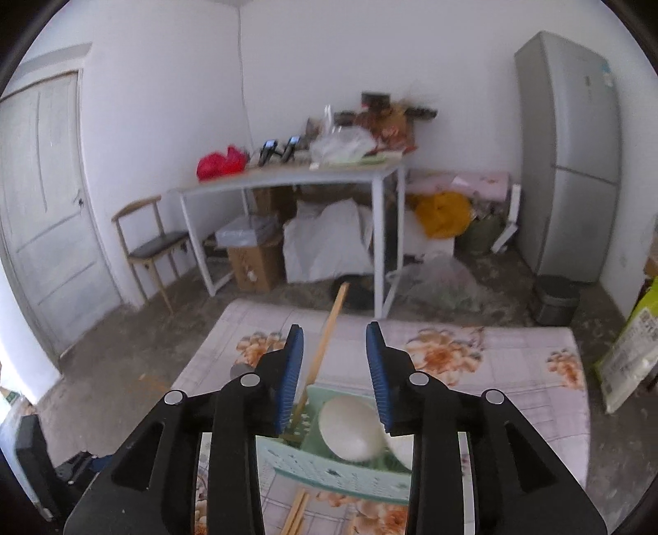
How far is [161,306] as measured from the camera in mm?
1495

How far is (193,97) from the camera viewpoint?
64.24 inches

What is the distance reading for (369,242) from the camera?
1565mm

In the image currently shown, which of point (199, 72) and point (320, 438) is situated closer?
point (320, 438)

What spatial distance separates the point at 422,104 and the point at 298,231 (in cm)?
134.1

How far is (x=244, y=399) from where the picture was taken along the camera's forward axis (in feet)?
0.215

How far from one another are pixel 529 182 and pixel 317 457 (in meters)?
2.079

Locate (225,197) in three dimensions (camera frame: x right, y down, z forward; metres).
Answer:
(-1.056, -0.708, 2.195)

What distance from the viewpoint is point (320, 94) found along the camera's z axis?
1.869 m

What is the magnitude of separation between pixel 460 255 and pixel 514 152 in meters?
1.030

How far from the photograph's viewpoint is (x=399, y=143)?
1470 millimetres

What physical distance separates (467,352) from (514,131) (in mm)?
2039

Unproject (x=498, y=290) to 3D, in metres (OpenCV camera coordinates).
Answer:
(0.992, 0.118, 1.313)

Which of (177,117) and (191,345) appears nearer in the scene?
(191,345)

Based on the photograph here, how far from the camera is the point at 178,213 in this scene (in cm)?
179.2

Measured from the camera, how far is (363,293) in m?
1.437

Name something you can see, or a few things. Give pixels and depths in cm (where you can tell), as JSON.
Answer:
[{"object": "red bag", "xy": [220, 163], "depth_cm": 120.3}, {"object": "door", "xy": [45, 206]}, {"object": "chopstick", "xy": [320, 354]}, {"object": "white side table", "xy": [288, 181], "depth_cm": 95.2}, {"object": "chair", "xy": [152, 243], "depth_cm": 144.0}, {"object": "grey fridge", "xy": [572, 152]}]
